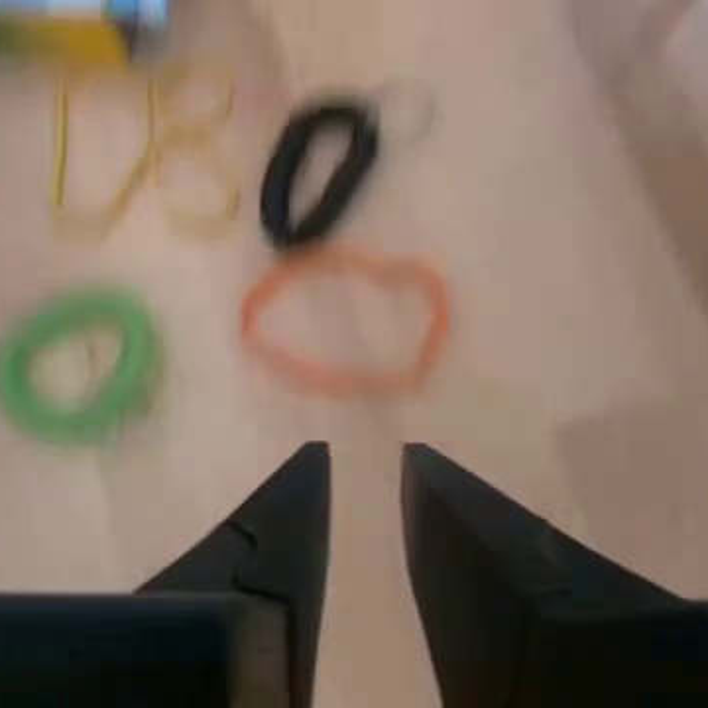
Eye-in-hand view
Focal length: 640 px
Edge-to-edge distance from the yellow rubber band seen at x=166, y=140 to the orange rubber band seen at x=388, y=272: 2 centimetres
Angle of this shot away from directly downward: 15 degrees
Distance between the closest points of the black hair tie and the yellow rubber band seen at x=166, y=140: 1 centimetre
